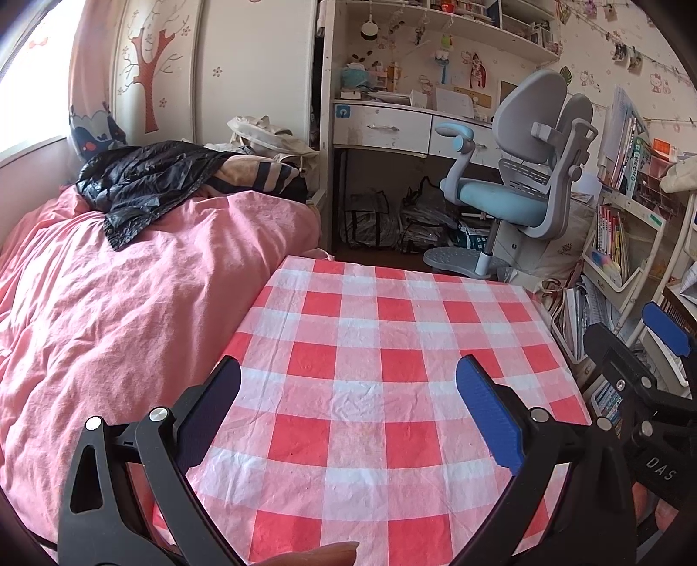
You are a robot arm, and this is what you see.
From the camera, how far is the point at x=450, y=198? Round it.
77cm.

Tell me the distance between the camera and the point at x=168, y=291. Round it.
31cm.

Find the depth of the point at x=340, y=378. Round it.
30cm.

